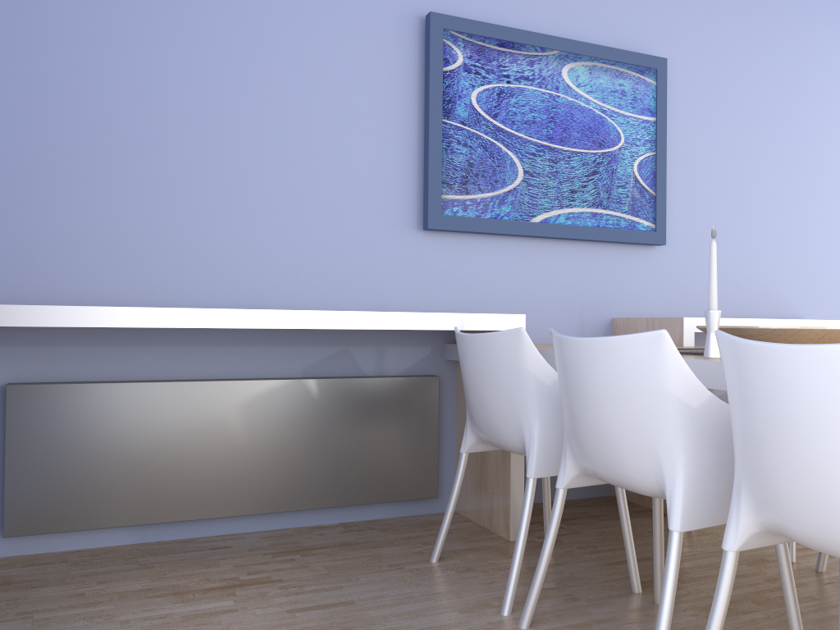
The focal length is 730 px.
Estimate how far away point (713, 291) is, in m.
1.881
